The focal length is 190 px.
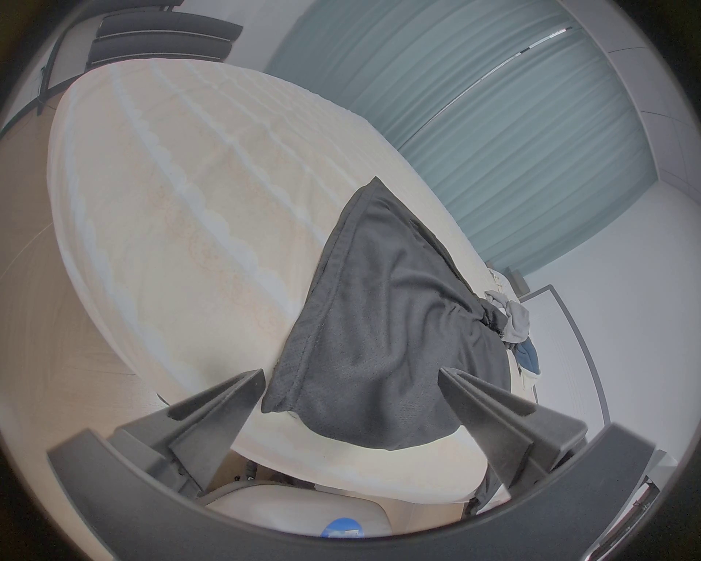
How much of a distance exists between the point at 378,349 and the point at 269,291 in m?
0.09

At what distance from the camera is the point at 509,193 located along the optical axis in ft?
3.82

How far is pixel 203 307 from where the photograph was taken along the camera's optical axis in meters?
0.08

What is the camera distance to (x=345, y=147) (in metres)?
0.35

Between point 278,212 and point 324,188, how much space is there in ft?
0.28

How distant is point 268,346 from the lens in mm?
96

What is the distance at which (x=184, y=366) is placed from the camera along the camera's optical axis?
0.07 m

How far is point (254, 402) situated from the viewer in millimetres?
77

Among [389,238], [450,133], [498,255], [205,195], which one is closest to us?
[205,195]

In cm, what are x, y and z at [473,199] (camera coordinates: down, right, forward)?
(-66.5, 102.1, 131.8)

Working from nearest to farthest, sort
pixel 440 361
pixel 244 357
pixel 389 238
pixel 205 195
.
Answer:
pixel 244 357 < pixel 205 195 < pixel 440 361 < pixel 389 238

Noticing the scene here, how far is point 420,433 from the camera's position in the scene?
12.7 cm

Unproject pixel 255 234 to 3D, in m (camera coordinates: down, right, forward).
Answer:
(-0.032, -0.067, 0.125)

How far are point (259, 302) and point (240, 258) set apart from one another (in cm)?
3.2

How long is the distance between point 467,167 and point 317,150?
1.52m

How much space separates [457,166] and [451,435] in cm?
168.1

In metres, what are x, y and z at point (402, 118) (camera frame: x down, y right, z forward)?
(-1.248, 0.410, 1.159)

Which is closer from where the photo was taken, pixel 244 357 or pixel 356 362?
pixel 244 357

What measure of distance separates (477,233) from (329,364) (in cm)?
183.0

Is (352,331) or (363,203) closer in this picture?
(352,331)

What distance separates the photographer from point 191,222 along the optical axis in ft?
0.31

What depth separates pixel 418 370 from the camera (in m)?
0.16
